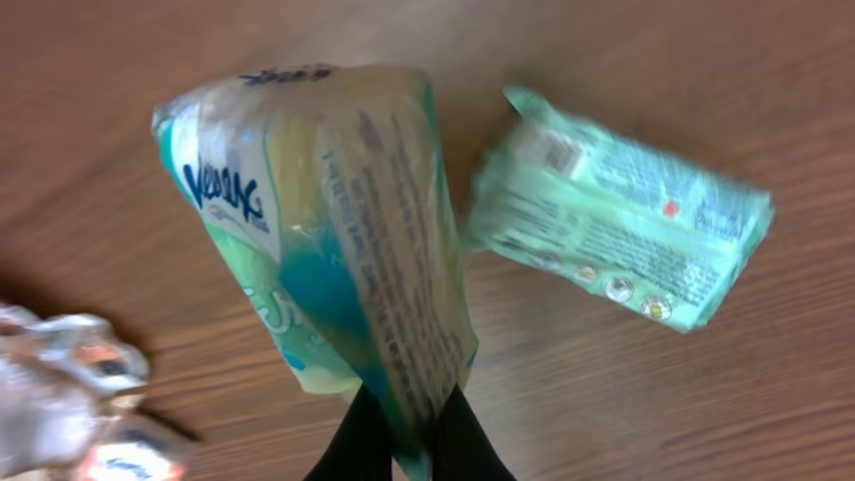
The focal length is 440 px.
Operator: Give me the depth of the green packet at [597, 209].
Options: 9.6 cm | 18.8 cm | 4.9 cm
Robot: 18.8 cm
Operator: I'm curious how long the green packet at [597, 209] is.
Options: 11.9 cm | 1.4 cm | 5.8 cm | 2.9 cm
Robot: 11.9 cm
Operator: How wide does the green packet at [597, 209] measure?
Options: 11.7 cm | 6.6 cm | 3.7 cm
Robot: 6.6 cm
